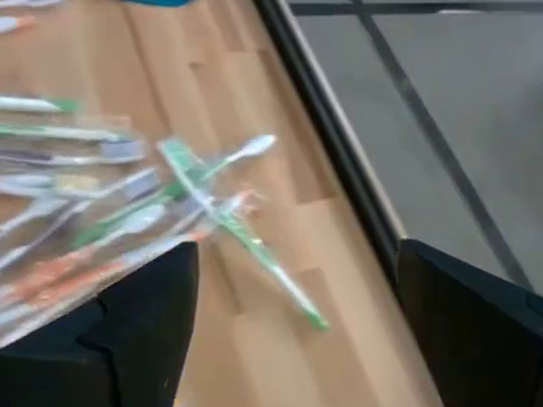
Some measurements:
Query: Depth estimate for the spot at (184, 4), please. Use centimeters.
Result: The spot at (184, 4) sits about 43.0 cm away.
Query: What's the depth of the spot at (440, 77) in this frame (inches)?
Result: That's 75.5 in.
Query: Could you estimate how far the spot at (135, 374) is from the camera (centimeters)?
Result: Estimated at 6.7 cm.
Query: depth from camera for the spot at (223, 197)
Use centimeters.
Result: About 34.9 cm from the camera.
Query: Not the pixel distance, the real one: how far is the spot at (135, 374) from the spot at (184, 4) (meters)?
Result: That's roughly 0.434 m.
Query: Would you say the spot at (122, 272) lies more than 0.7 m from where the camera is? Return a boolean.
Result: false
